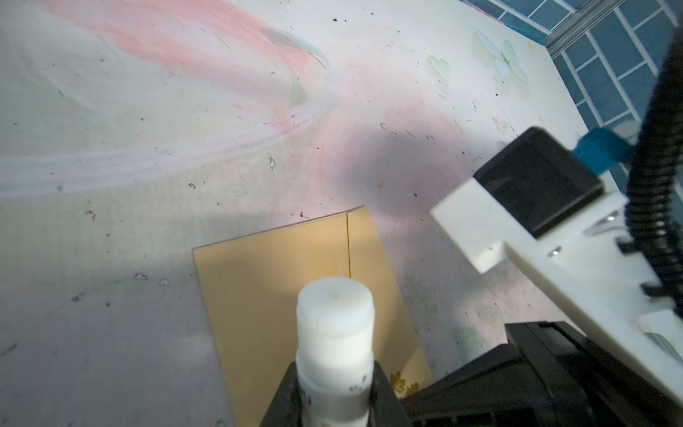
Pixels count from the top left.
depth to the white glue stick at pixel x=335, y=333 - 6.3 centimetres
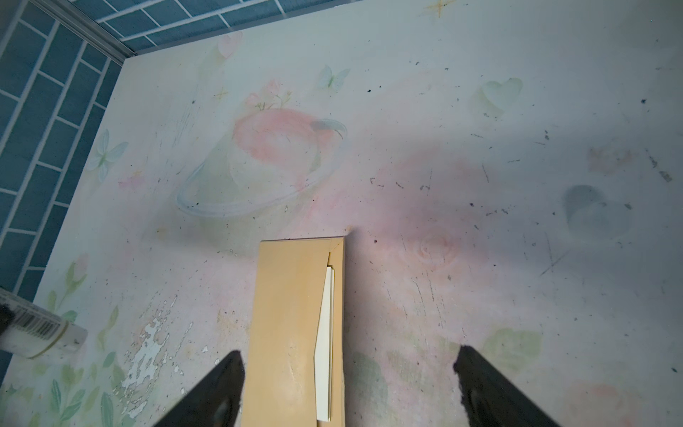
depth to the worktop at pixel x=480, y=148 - 23.3 centimetres
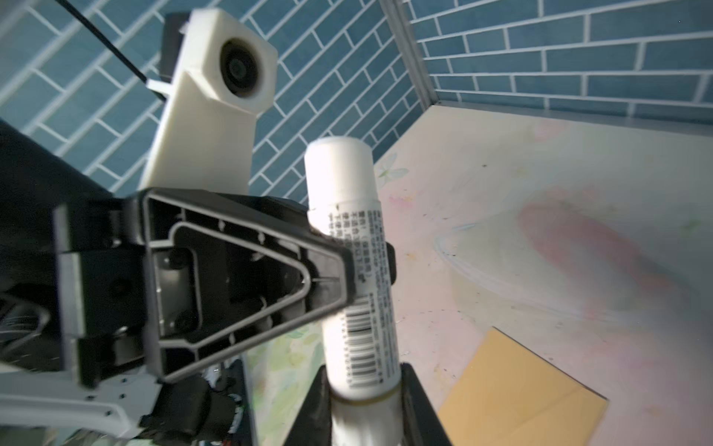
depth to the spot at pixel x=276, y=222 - 8.2 centimetres
